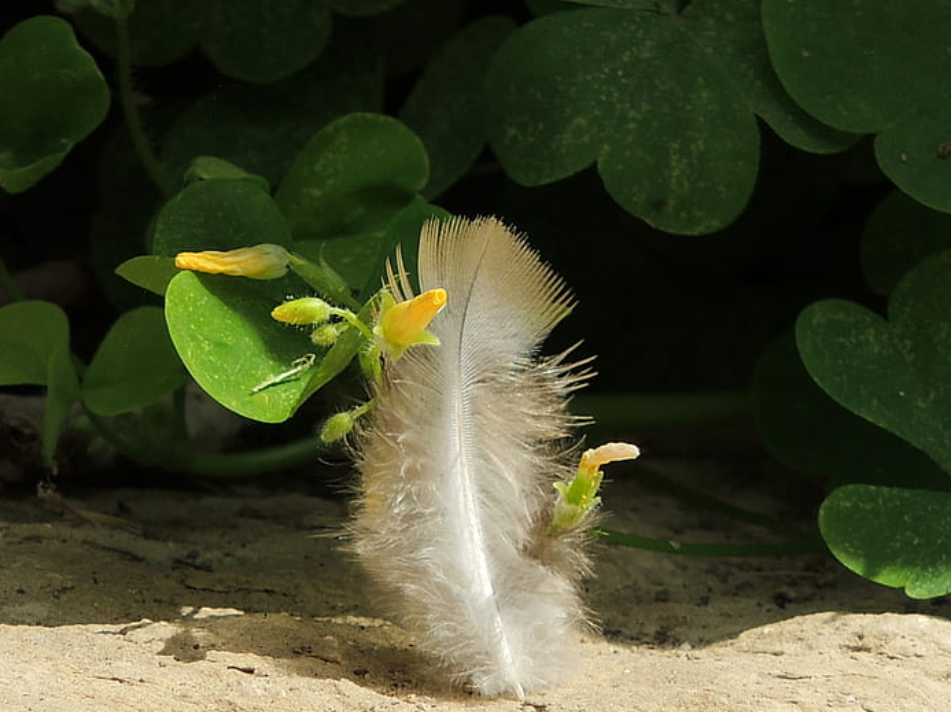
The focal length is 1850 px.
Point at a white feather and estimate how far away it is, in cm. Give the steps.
Position in the image: (476, 465)
Endpoints: (468, 222), (480, 692)
Apparent span = √((480 − 468)² + (692 − 222)²) = 470 px
Real span ≈ 4.8 cm
Distance from the camera = focal length × real span ÷ apparent span = 1850 × 4.8 ÷ 470 = 18.9 cm
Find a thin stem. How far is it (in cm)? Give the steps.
Position in the image: (209, 458)
Endpoints: (96, 431), (313, 458)
Apparent span = √((313 − 96)² + (458 − 431)²) = 219 px
Real span ≈ 2.7 cm
Distance from the camera = focal length × real span ÷ apparent span = 1850 × 2.7 ÷ 219 = 22.8 cm
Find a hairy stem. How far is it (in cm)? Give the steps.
Position in the image: (133, 109)
Endpoints: (118, 3), (163, 199)
Apparent span = √((163 − 118)² + (199 − 3)²) = 201 px
Real span ≈ 2.4 cm
Distance from the camera = focal length × real span ÷ apparent span = 1850 × 2.4 ÷ 201 = 22.1 cm
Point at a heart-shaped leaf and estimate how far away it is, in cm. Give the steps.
Position in the image: (233, 303)
Endpoints: (201, 183), (266, 421)
Apparent span = √((266 − 201)² + (421 − 183)²) = 247 px
Real span ≈ 2.5 cm
Distance from the camera = focal length × real span ÷ apparent span = 1850 × 2.5 ÷ 247 = 18.7 cm
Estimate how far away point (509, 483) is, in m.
0.192
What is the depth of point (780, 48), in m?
0.217
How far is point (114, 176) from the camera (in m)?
0.260
